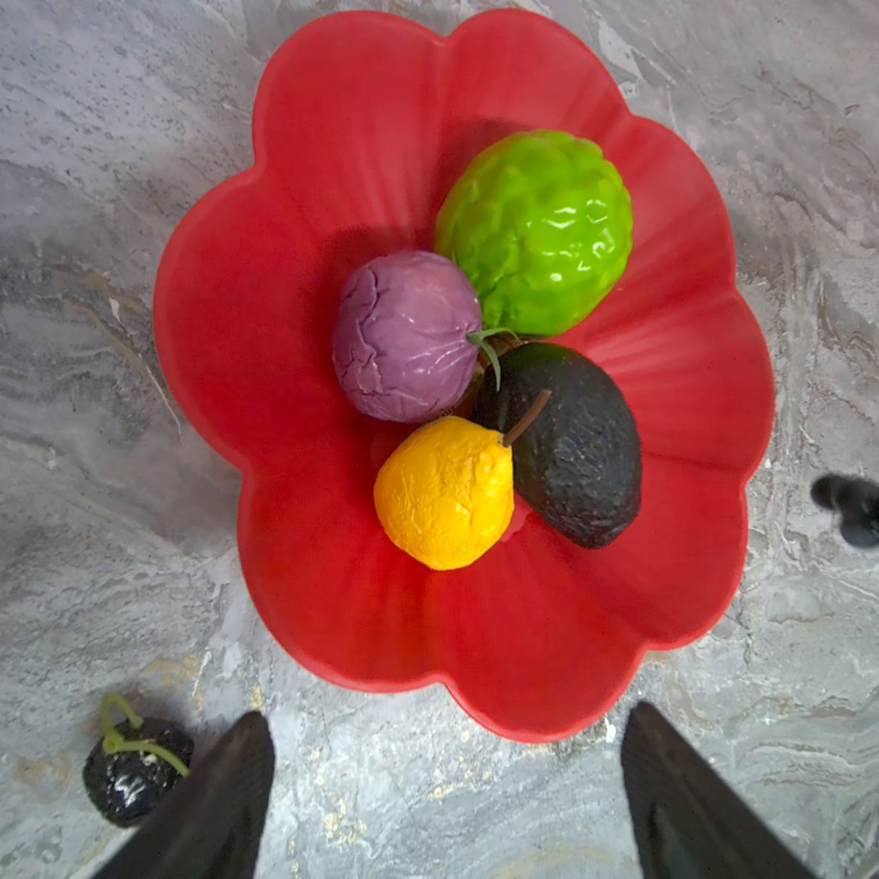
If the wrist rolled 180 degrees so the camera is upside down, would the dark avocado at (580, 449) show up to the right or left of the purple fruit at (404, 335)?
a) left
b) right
a
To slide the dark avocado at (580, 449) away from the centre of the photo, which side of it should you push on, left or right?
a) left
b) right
a
